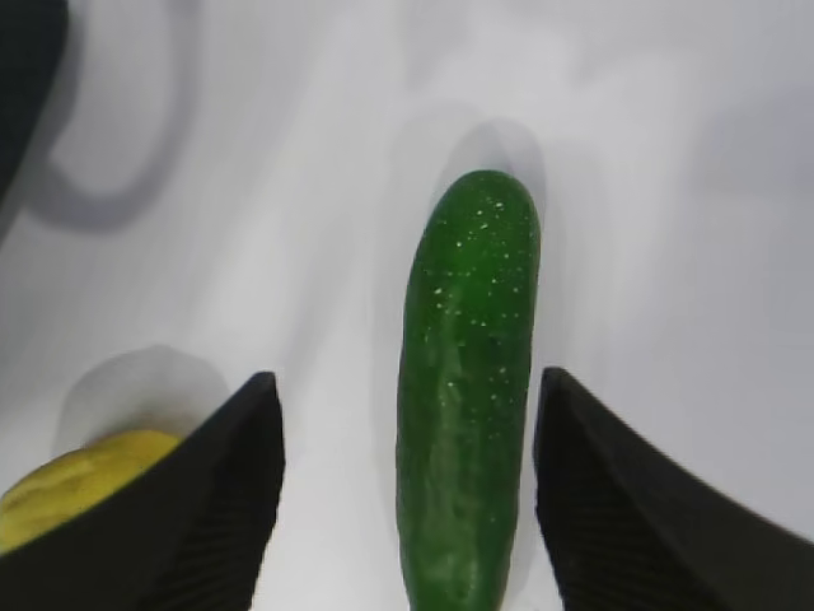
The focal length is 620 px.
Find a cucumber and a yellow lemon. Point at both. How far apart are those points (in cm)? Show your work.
Cucumber: pixel (471, 299), depth ≈ 19.4 cm
Yellow lemon: pixel (64, 489), depth ≈ 19.4 cm
Difference in the image plane ≈ 13.8 cm
Depth difference = 19.4 − 19.4 = 0.0 cm
Distance = √(difference in the image plane² + depth difference²) = √(13.8² + 0.0²) = 13.8 cm
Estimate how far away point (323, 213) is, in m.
0.229
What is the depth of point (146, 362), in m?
0.236
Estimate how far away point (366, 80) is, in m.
0.224
